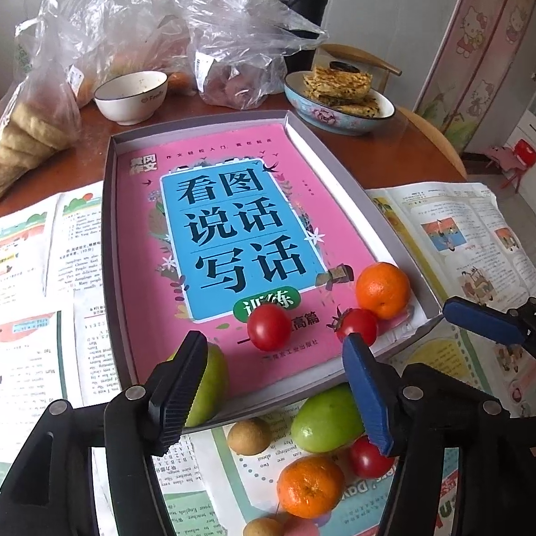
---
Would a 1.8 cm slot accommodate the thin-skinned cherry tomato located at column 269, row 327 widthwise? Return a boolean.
false
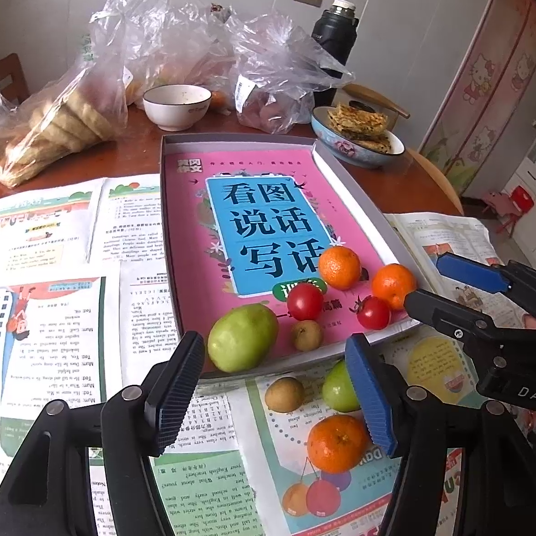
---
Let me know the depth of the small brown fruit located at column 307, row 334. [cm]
It's 19.4 cm away.
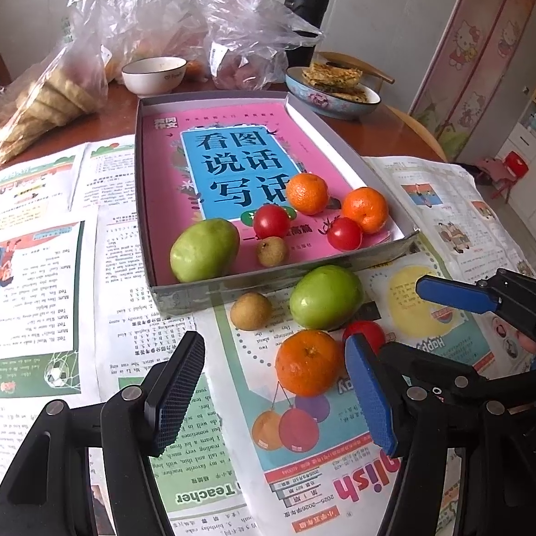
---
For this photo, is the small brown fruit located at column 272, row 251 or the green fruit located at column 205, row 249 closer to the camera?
Closer: the green fruit
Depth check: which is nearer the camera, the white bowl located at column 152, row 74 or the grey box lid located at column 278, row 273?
The grey box lid, I think.
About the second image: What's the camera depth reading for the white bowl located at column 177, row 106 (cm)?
Maybe 34.2 cm.
